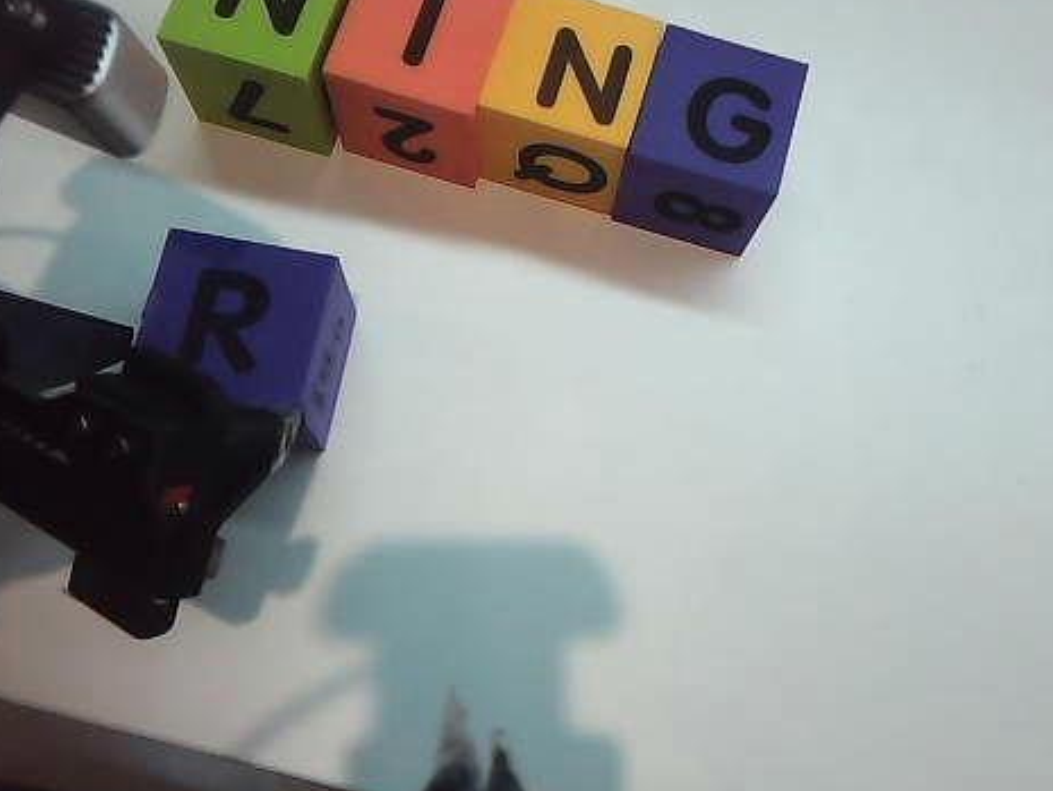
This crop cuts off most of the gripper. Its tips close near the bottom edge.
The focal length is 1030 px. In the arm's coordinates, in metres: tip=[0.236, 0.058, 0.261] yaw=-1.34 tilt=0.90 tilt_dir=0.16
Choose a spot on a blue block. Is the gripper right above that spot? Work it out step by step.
Blue block: pixel (723, 103)
Spot straight below the gripper: (488, 756)
Offset right in the picture ≈ 0.068 m
Offset up in the picture ≈ 0.205 m
Picture right, in the arm's axes = (cos(yaw), sin(yaw)) = (cos(-1.34), sin(-1.34)) = (0.229, -0.973)
Picture up, in the arm's axes = (-sin(yaw), cos(yaw)) = (0.973, 0.229)
Move = offset right × picture right + offset up × picture up = 0.068 × (0.229, -0.973) + 0.205 × (0.973, 0.229) = (0.215, -0.019) m
New position = tip + move = (0.236, 0.058) + (0.215, -0.019) = (0.451, 0.039) m
Distance to move = √(0.215² + (-0.019)²) = 0.216 m
Lined up (within 0.02 m)? 0.216 ≥ 0.02, so no
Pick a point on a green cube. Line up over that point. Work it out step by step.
Green cube: pixel (259, 1)
Spot straight below the gripper: (488, 756)
Offset right in the picture ≈ -0.086 m
Offset up in the picture ≈ 0.230 m
Picture right, in the arm's axes = (cos(yaw), sin(yaw)) = (cos(-1.34), sin(-1.34)) = (0.229, -0.973)
Picture up, in the arm's axes = (-sin(yaw), cos(yaw)) = (0.973, 0.229)
Move = offset right × picture right + offset up × picture up = -0.086 × (0.229, -0.973) + 0.230 × (0.973, 0.229) = (0.204, 0.136) m
New position = tip + move = (0.236, 0.058) + (0.204, 0.136) = (0.440, 0.194) m
Distance to move = √(0.204² + 0.136²) = 0.245 m
Lined up already (within 0.02 m)? 0.245 ≥ 0.02, so no
